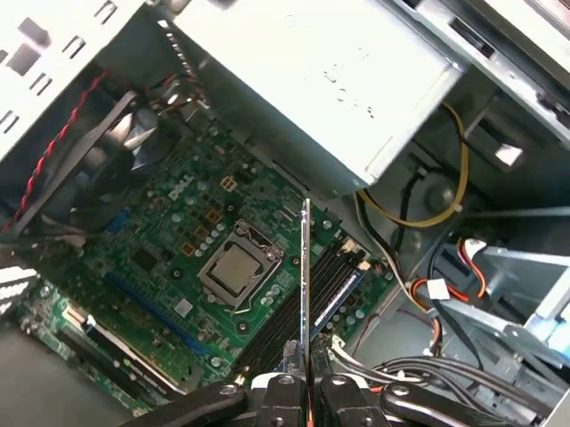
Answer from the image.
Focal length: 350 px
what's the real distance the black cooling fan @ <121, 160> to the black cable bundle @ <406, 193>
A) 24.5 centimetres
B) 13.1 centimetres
A)
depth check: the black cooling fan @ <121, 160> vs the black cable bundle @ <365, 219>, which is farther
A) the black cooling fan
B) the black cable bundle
B)
